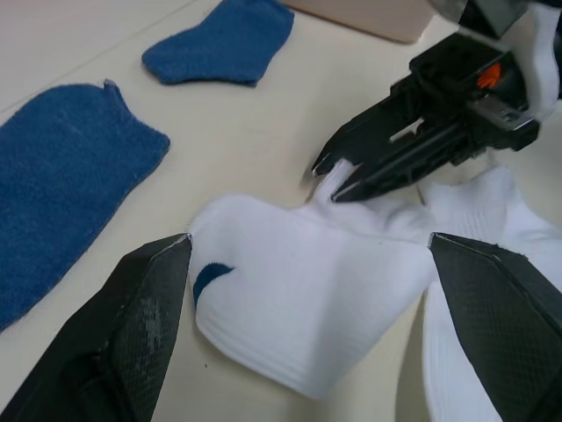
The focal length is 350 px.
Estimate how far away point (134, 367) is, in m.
0.062
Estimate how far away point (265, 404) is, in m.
0.136
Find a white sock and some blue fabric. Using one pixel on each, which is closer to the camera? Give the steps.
White sock: pixel (307, 283), depth ≈ 16.7 cm
Blue fabric: pixel (231, 47), depth ≈ 29.3 cm
Compare the depths: 16.7 < 29.3
Answer: white sock
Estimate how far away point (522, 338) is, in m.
0.063
